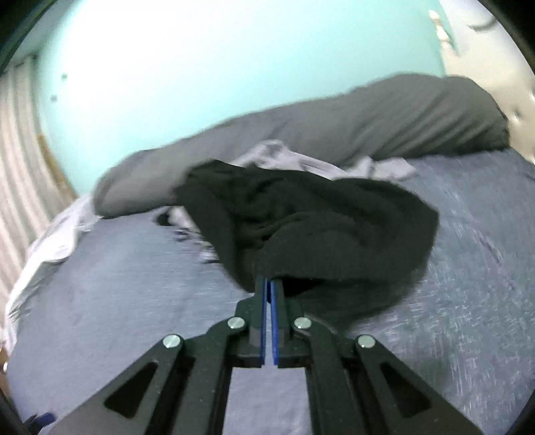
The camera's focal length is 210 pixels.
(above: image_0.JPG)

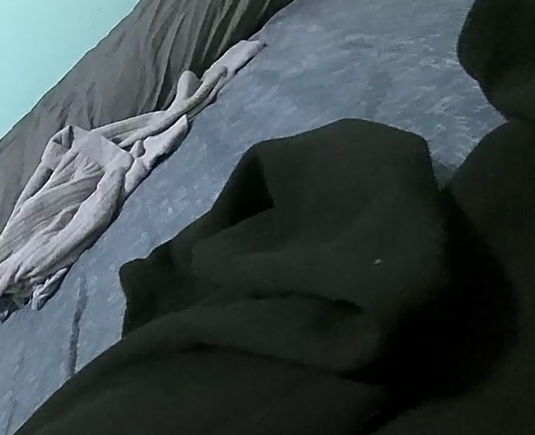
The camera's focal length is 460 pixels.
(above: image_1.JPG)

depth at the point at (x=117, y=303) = 0.396 m
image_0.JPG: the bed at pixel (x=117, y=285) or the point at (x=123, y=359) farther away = the bed at pixel (x=117, y=285)
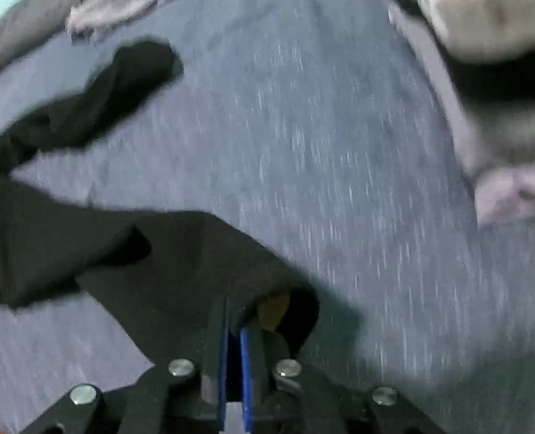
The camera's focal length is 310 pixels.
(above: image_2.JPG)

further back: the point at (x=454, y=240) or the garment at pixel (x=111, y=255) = the garment at pixel (x=111, y=255)
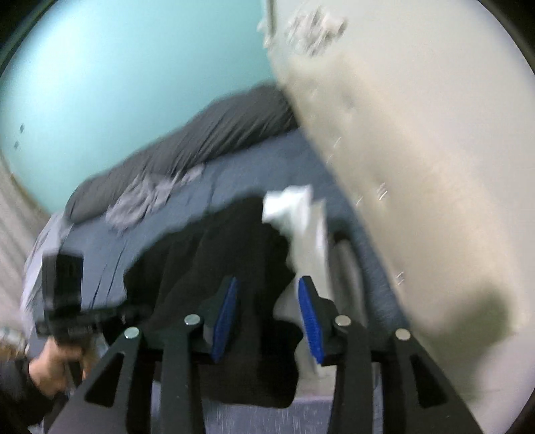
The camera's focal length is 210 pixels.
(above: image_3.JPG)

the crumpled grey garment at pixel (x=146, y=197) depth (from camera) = 0.843 m
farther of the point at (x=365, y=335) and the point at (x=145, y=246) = the point at (x=145, y=246)
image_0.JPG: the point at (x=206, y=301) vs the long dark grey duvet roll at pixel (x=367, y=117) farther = the long dark grey duvet roll at pixel (x=367, y=117)
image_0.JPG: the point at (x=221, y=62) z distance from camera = 0.636 m
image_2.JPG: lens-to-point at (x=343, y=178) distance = 0.225 m
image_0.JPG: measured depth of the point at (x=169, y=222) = 0.560 m
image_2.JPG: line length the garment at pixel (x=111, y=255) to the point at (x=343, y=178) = 0.183 m
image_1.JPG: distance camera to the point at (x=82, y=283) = 0.498 m
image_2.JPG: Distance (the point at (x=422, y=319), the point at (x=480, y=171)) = 0.104 m
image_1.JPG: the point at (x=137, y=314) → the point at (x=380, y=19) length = 0.399 m
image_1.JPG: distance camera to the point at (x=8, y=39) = 0.911 m
